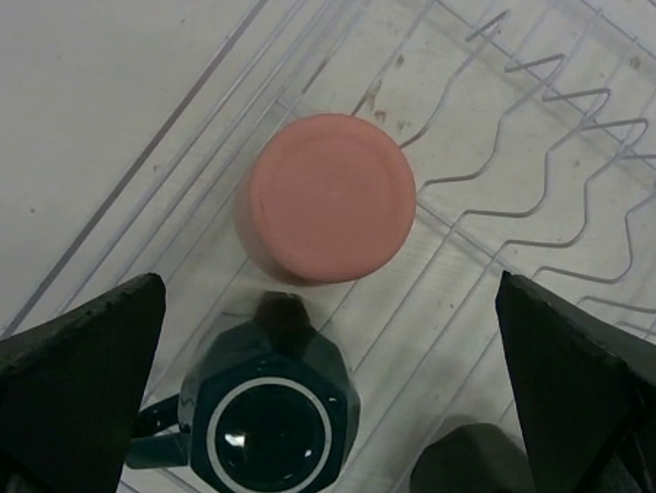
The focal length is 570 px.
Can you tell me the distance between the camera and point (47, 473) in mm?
99

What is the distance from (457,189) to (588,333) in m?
0.268

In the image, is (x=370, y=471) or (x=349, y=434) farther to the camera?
(x=370, y=471)

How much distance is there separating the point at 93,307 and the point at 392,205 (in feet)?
0.363

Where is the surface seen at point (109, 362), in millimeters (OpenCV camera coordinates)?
(-46, 24, 122)

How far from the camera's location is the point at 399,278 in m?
0.358

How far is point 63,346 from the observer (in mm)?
103

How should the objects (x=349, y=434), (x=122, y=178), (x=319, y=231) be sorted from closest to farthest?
(x=319, y=231) < (x=349, y=434) < (x=122, y=178)

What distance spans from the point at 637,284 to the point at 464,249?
0.397 feet

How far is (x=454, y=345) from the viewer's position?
36.0 centimetres

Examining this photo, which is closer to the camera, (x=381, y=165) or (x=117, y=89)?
(x=381, y=165)

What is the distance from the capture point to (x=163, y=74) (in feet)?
1.148

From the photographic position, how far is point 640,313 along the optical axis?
0.367 meters

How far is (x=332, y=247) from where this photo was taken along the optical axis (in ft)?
0.651

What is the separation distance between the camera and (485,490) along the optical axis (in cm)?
26.2

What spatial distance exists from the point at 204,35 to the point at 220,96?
0.131 feet

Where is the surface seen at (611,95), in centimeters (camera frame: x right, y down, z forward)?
(19.1, -10.2, 36.8)
